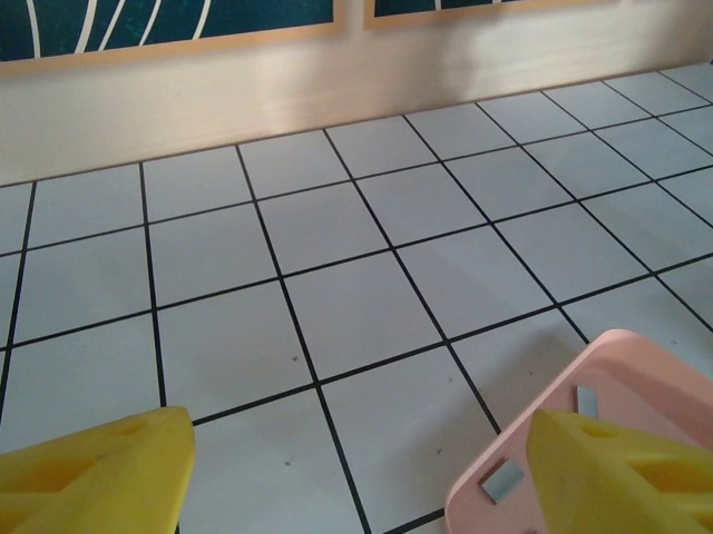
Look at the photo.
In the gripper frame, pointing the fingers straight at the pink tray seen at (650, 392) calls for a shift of 19.4 cm right and 12.9 cm down.
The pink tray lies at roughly 28.9 cm from the camera.
